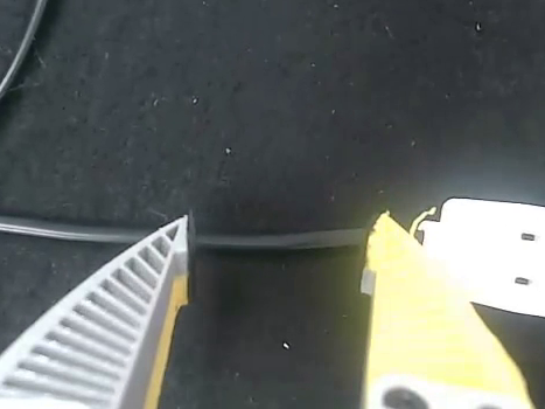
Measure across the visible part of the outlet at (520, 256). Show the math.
Real size ≈ 3.0 cm
Opposite edges: (512, 313), (528, 204)
Size in pixels = √((528 − 512)² + (313 − 204)²) = 110 px
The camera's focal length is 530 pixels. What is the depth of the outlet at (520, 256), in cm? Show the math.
Distance from the camera = focal length × real size ÷ size in pixels = 530 × 3.0 ÷ 110 = 14.5 cm
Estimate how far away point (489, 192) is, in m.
0.17
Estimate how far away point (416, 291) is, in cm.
10.4
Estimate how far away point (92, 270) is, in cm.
14.3
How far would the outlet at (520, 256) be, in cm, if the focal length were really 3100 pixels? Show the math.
Distance from the camera = focal length × real size ÷ size in pixels = 3100 × 3.0 ÷ 110 = 84.5 cm
